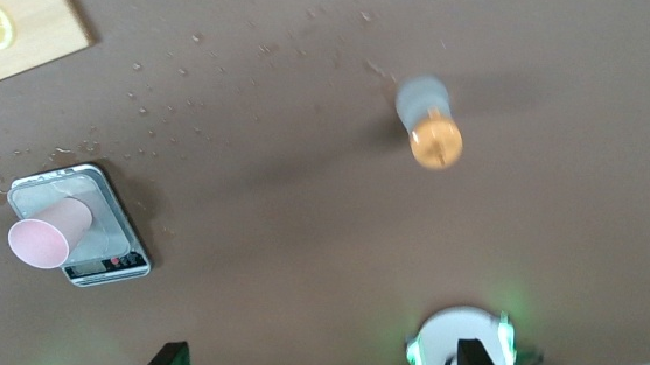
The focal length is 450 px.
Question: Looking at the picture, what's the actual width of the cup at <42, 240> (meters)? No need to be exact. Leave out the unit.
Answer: 0.07

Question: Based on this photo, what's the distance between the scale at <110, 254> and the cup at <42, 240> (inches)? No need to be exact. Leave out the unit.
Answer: 5

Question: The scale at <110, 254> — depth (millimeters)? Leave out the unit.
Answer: 702

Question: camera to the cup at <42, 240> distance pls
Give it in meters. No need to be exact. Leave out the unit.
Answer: 0.58

